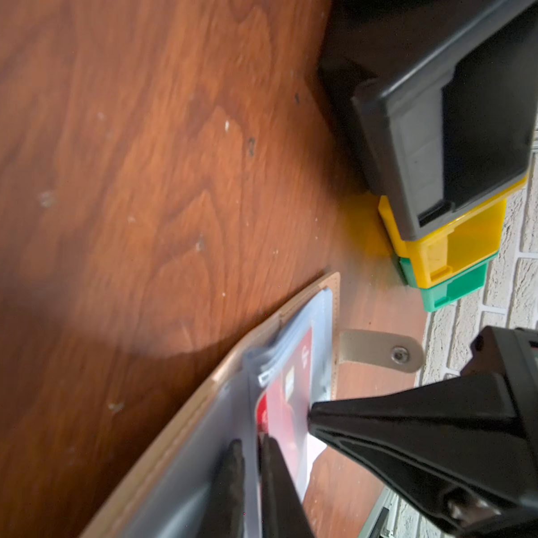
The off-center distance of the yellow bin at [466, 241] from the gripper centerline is 7.7 inches to the right.
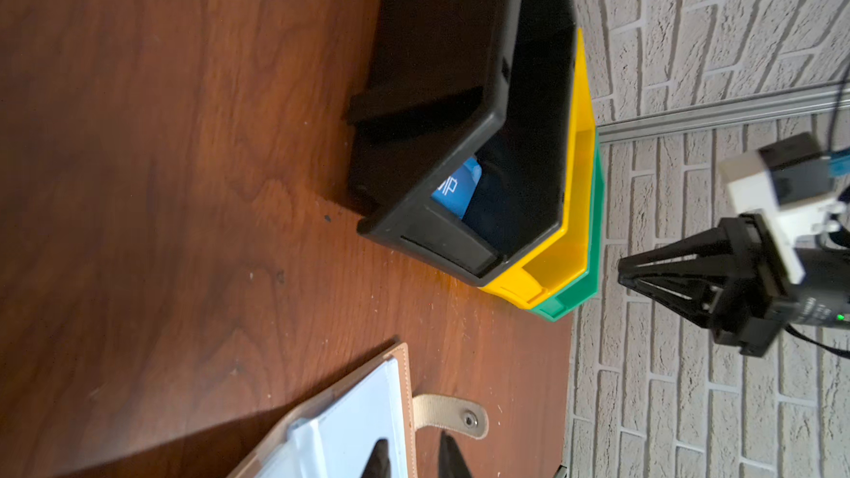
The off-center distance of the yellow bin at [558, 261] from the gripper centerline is 5.5 inches to the right.
